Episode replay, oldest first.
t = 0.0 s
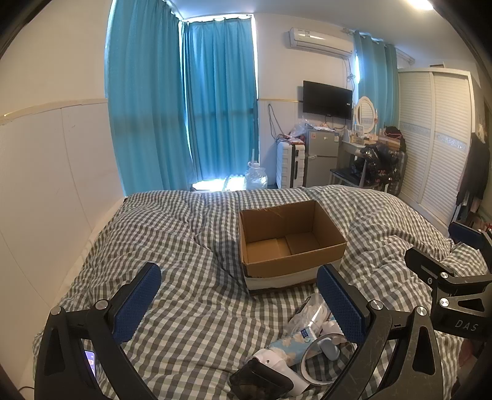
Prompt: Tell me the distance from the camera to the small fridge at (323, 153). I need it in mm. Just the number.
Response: 2013

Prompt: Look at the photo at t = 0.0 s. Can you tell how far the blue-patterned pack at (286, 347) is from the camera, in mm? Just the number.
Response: 237

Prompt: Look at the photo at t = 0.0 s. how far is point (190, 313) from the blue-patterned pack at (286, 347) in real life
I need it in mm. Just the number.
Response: 169

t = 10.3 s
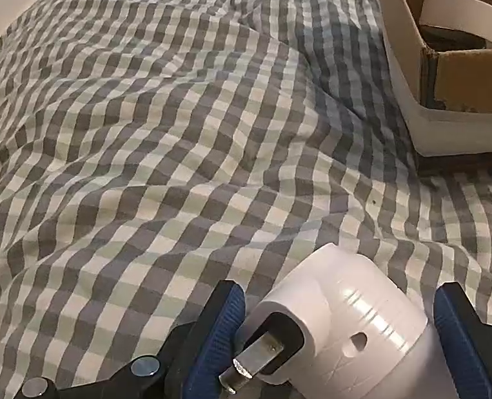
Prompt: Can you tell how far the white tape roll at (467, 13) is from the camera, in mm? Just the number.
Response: 251

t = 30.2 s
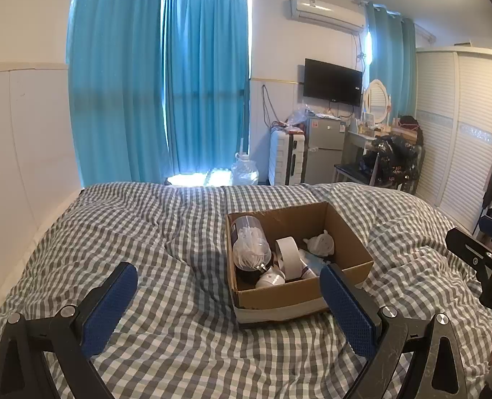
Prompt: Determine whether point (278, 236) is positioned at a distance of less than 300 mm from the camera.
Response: no

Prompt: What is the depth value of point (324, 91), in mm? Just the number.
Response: 2152

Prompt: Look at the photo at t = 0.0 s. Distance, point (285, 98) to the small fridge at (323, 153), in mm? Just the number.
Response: 872

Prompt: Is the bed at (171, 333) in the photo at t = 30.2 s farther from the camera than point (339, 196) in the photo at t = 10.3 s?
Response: yes

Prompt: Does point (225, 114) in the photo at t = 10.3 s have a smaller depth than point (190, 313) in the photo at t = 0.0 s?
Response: yes

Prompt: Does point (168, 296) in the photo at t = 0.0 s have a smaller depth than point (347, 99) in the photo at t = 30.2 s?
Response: yes

